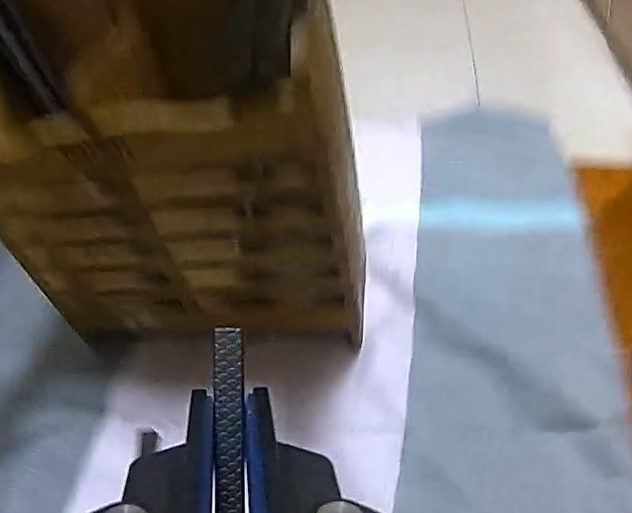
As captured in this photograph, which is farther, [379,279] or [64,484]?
[379,279]

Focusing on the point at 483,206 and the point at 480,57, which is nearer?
the point at 483,206

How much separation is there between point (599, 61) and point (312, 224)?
1297 millimetres

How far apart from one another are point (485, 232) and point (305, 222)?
0.367ft

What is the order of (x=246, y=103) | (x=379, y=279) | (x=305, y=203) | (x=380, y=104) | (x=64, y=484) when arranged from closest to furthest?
(x=246, y=103) < (x=305, y=203) < (x=64, y=484) < (x=379, y=279) < (x=380, y=104)

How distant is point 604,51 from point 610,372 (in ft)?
4.272

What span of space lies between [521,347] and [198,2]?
18.2 cm

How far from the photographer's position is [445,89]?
1.173 m

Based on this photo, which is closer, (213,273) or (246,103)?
(246,103)

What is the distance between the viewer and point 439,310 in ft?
0.796

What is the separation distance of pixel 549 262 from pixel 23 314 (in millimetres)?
273

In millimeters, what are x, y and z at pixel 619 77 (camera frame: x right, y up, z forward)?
(710, 404, 1137)

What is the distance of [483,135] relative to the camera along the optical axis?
0.311 meters

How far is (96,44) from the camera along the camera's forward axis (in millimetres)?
201

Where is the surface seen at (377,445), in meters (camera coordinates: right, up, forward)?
(0.025, -0.072, 0.209)

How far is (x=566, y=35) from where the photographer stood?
129.2 centimetres

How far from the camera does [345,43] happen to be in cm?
137.6

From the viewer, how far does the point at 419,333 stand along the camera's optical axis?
0.238 meters

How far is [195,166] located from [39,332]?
16.4 centimetres

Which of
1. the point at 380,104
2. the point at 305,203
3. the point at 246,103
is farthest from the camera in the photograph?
the point at 380,104

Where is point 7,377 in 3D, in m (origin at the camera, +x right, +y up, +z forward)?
(-0.156, -0.063, 0.258)

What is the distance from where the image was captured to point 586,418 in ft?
0.636

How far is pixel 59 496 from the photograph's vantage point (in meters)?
0.210
